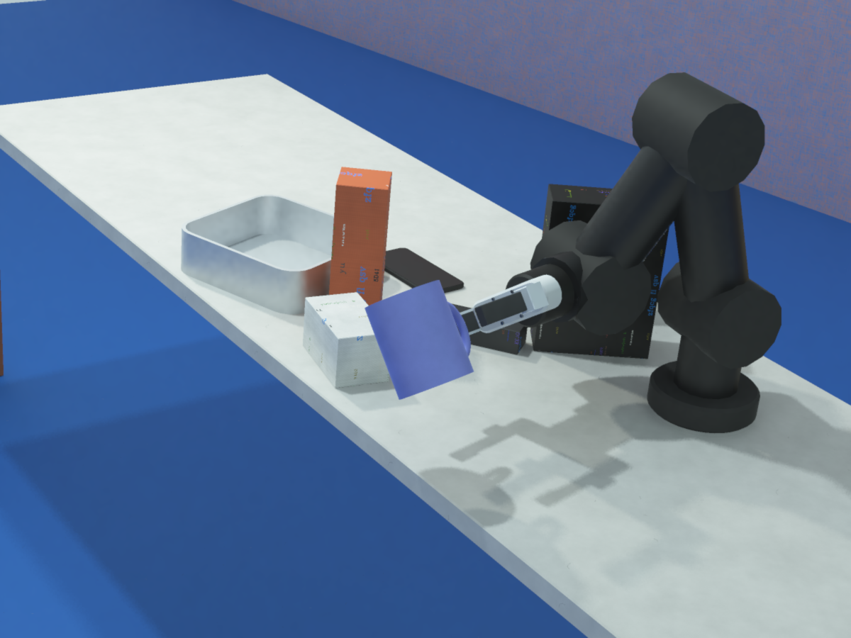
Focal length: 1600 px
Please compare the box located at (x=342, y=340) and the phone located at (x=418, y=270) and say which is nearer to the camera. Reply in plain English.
Comparing how far the box located at (x=342, y=340) and the phone located at (x=418, y=270) are from the camera, the nearer is the box.
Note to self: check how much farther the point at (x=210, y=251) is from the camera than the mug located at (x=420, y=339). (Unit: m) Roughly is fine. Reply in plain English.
Depth-wise, the point at (x=210, y=251) exceeds the mug located at (x=420, y=339) by 0.5 metres.
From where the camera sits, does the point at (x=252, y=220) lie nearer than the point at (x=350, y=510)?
yes
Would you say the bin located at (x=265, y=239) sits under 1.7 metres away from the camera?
no
